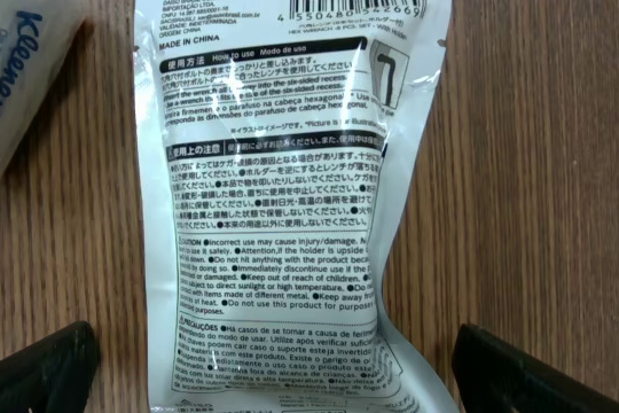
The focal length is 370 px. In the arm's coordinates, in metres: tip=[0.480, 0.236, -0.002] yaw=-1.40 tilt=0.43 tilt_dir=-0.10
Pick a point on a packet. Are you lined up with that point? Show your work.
Packet: pixel (284, 84)
Going straight down, the gripper lands at: (274, 342)
Offset right in the picture ~ 0.001 m
Offset up in the picture ~ 0.062 m
Picture right, in the arm's axes = (cos(yaw), sin(yaw)) = (cos(-1.40), sin(-1.40)) = (0.170, -0.985)
Picture up, in the arm's axes = (-sin(yaw), cos(yaw)) = (0.985, 0.170)
Move = offset right * picture right + offset up * picture up = 0.001 * (0.170, -0.985) + 0.062 * (0.985, 0.170) = (0.061, 0.010) m
Goal = tip + move = (0.480, 0.236) + (0.061, 0.010) = (0.541, 0.246) m
Distance to move = sqrt(0.061**2 + 0.010**2) = 0.062 m
Lined up (within 0.02 m)? 0.062 >= 0.02, so no
